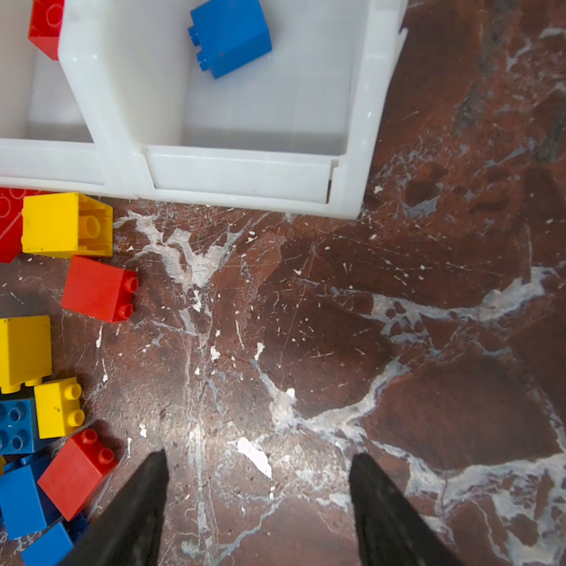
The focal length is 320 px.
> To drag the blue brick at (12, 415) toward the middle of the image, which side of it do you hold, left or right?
Right
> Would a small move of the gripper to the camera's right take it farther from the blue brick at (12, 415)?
Yes
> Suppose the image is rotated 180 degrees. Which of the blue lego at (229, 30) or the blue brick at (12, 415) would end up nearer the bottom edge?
The blue lego
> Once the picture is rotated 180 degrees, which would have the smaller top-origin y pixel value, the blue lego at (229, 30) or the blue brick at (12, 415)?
The blue brick
